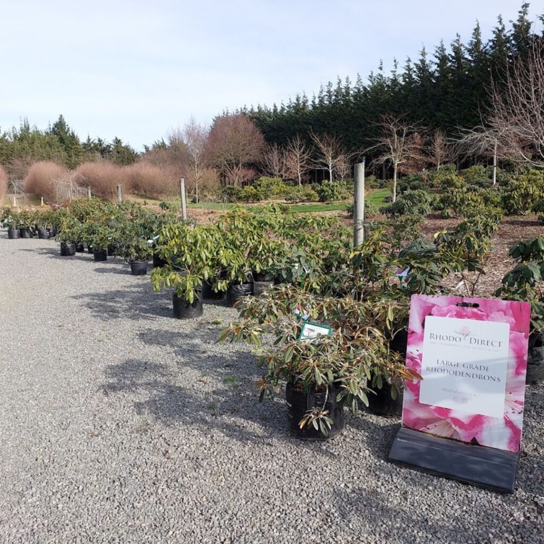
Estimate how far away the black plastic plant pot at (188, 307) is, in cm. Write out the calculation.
Endpoints: (172, 305), (203, 305)
Physical size ≈ 30.1 cm
Size in the image = 203 − 172 = 31 px
Focal length ≈ 460 px
Distance = focal length × physical size ÷ size in the image = 460 × 30.1 ÷ 31 = 446.6 cm
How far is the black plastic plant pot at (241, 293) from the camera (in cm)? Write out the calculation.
Endpoints: (226, 292), (253, 292)
Physical size ≈ 28.6 cm
Size in the image = 253 − 226 = 27 px
Distance = focal length × physical size ÷ size in the image = 460 × 28.6 ÷ 27 = 487.3 cm
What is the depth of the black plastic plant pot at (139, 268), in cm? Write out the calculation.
Endpoints: (130, 267), (147, 267)
Physical size ≈ 27.2 cm
Size in the image = 147 − 130 = 17 px
Distance = focal length × physical size ÷ size in the image = 460 × 27.2 ÷ 17 = 736.0 cm
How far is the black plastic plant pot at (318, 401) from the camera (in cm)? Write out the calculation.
Endpoints: (287, 412), (343, 412)
Physical size ≈ 28.0 cm
Size in the image = 343 − 287 = 56 px
Distance = focal length × physical size ÷ size in the image = 460 × 28.0 ÷ 56 = 230.0 cm
